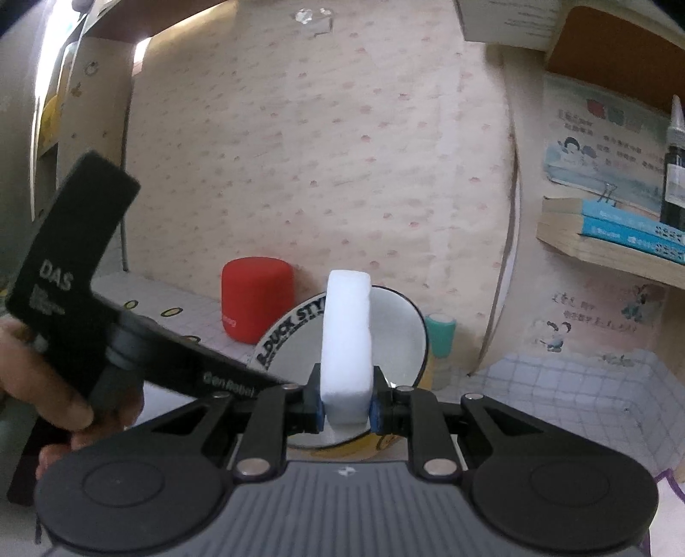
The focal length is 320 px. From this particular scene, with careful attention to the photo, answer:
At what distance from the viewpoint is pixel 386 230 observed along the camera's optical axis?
11.39 inches

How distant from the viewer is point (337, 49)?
24.9 centimetres

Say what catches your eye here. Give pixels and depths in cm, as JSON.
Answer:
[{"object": "white sponge", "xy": [346, 339], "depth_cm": 10.6}]

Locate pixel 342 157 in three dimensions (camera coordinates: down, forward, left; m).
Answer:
(-0.131, 0.285, 0.003)

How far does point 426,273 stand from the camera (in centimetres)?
28.6

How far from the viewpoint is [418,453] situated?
0.197 ft

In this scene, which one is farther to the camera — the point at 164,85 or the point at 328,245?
the point at 164,85

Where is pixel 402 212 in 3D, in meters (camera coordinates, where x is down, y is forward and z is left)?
(-0.075, 0.278, -0.052)

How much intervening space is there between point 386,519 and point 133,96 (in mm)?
656

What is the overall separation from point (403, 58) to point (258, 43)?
0.599ft

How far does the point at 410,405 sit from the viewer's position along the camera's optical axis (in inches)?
3.48

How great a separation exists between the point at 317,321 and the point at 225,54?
369mm

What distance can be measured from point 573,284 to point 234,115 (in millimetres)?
392

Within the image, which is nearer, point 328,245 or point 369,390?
point 369,390

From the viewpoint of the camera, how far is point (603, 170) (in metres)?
0.173

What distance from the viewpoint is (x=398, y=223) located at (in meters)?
0.282

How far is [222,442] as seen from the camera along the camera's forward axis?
69 millimetres

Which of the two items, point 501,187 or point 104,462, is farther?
point 501,187
